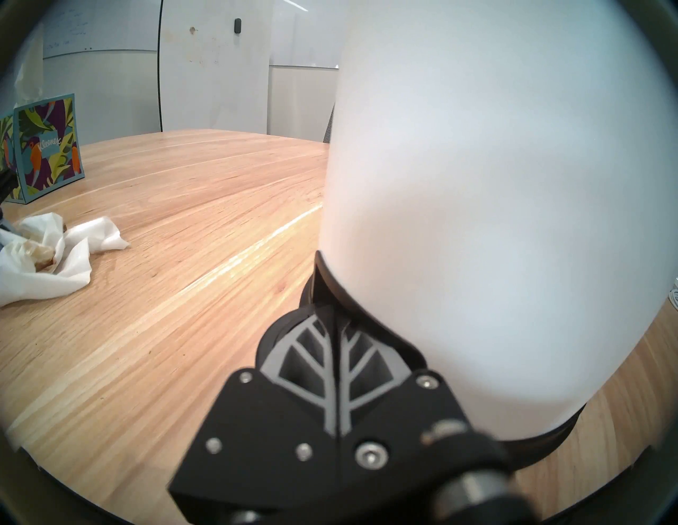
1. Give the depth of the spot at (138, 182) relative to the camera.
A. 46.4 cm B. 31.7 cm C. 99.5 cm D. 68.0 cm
B
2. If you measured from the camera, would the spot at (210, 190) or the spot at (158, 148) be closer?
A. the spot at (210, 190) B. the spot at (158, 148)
A
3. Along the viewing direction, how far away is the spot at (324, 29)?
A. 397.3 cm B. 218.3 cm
B
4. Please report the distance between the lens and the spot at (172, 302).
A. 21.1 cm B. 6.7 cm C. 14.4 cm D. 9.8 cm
C
